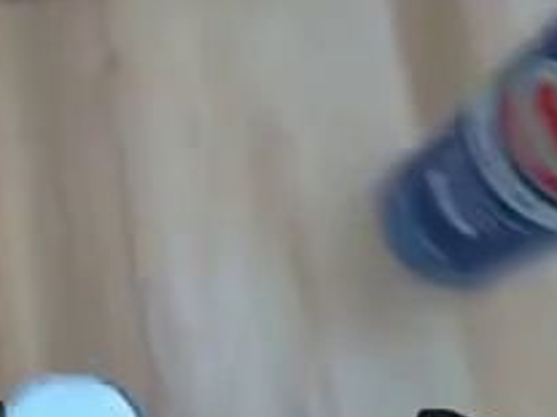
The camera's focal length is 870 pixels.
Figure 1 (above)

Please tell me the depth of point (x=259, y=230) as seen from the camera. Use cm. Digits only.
27.8

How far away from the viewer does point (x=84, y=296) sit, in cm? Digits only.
25.8

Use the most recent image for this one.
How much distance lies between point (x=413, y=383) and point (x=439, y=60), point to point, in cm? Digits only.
11.0

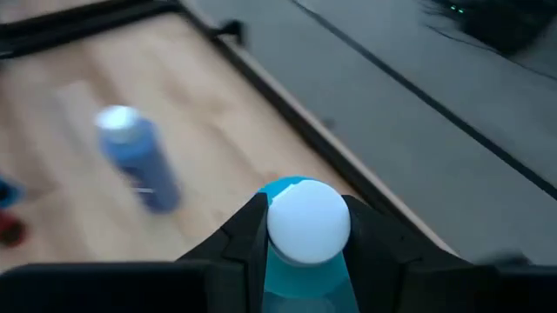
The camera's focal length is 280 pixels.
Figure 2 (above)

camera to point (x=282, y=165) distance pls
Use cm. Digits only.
42.2

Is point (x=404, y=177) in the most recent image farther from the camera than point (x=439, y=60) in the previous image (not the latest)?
Yes.

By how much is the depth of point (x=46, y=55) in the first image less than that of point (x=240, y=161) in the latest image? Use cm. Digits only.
13.8

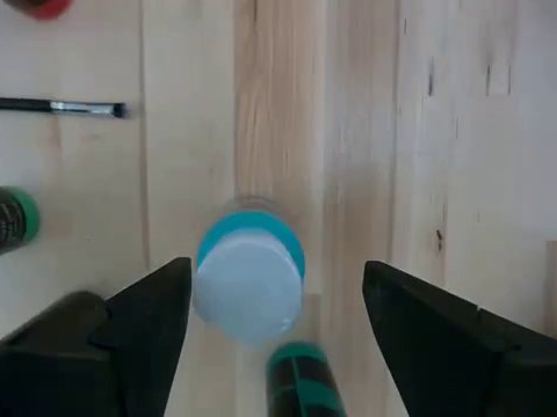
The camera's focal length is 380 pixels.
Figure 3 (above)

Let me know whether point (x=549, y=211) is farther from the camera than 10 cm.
Yes.

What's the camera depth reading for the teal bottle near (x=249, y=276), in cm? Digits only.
8.7

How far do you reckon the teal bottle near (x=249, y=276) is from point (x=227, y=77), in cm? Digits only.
12.3

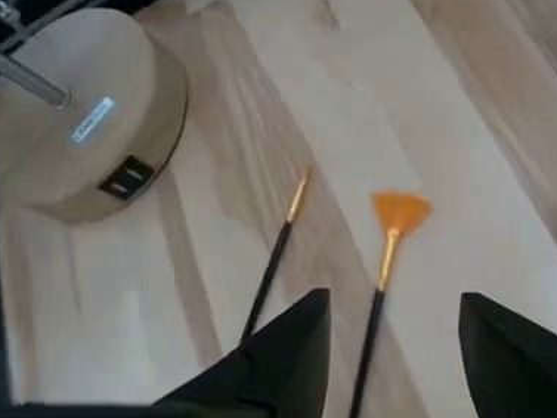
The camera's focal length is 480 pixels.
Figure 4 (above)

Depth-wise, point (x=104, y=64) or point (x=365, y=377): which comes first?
point (x=365, y=377)

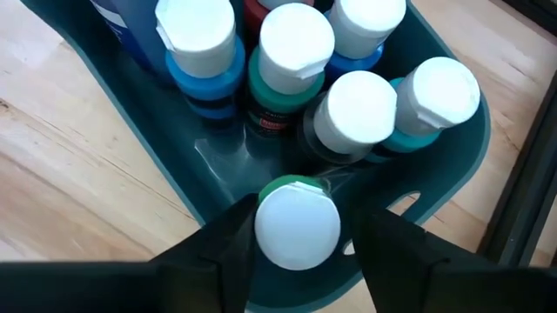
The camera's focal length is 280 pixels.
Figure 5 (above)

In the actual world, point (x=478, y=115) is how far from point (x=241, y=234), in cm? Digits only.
12.3

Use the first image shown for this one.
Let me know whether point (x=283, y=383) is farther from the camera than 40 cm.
No.

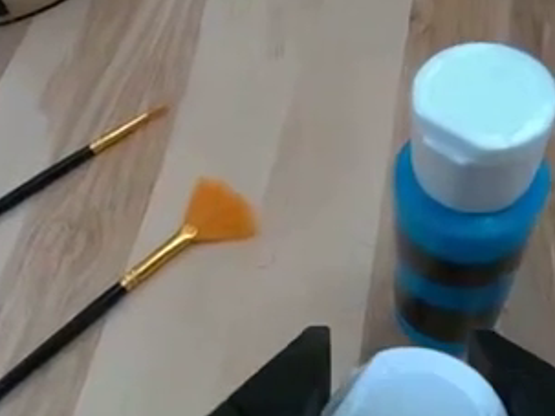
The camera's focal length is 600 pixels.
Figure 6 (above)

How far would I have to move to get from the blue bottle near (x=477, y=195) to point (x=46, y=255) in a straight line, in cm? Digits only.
16.9

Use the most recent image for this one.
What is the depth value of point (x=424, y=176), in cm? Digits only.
11.6

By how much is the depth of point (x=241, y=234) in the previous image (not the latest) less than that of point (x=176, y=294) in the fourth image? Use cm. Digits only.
21.3

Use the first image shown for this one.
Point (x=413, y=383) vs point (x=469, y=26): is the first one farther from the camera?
No.

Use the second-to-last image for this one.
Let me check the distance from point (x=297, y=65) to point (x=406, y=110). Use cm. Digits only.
4.5

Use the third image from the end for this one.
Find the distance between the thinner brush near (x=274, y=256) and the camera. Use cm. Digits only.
26.6

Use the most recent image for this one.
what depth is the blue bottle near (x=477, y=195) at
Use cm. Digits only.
11.2

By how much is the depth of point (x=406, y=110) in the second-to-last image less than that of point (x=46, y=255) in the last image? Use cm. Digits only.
12.0

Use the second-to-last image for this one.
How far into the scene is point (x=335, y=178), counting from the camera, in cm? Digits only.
19.4

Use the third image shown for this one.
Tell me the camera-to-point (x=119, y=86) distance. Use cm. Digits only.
17.7

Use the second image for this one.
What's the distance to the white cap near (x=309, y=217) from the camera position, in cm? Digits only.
8.5

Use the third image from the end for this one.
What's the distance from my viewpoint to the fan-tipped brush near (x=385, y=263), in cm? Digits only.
23.8

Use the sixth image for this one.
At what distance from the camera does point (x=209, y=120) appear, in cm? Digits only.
25.0

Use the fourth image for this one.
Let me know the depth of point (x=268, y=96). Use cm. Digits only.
30.4

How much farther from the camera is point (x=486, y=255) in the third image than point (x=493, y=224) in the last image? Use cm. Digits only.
7.9

